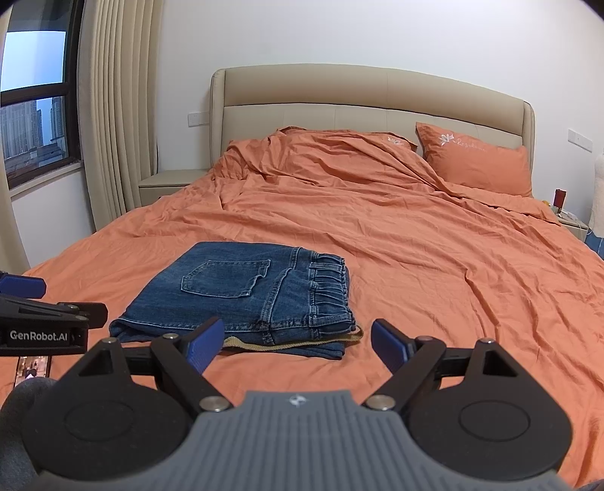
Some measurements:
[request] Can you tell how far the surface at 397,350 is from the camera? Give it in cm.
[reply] Around 9.6 centimeters.
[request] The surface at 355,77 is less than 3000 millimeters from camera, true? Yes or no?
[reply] yes
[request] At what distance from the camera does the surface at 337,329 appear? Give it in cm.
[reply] Estimated at 35.5 centimeters.
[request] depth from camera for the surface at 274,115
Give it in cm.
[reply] Depth: 140.3 centimeters.
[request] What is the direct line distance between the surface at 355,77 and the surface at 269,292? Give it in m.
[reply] About 1.375 meters, straight-line.
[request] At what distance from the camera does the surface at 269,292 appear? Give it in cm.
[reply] Around 38.9 centimeters.
